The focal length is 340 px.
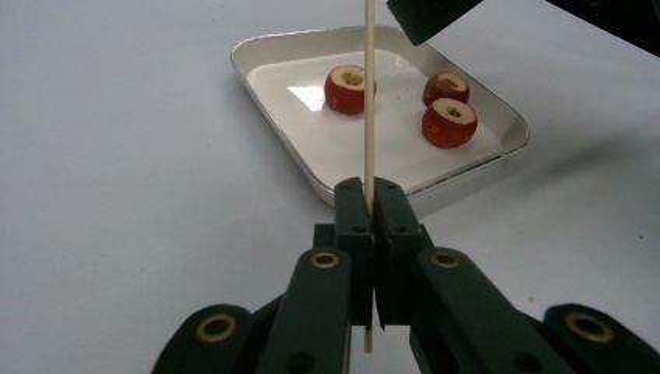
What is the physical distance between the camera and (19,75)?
0.187 metres

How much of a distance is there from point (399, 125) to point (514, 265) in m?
0.102

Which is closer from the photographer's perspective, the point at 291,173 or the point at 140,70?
the point at 291,173

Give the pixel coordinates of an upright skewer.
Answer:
[368, 92]

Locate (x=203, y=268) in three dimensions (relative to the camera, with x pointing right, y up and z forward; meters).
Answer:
(-0.050, -0.032, 0.133)

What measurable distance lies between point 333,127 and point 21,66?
18.3 cm

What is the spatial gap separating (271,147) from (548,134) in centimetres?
19.7

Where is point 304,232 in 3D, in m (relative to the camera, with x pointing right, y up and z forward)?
(-0.012, -0.020, 0.151)

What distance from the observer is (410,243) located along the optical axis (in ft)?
0.240

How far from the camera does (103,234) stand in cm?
13.5

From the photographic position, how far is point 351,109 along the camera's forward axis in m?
0.202

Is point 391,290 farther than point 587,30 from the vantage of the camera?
No

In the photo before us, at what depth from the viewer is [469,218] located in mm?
174

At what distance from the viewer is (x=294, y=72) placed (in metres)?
0.231

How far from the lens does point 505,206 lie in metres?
0.184

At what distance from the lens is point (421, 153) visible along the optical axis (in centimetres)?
19.7

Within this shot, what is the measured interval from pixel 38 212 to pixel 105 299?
0.052 metres

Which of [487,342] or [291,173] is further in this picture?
[291,173]
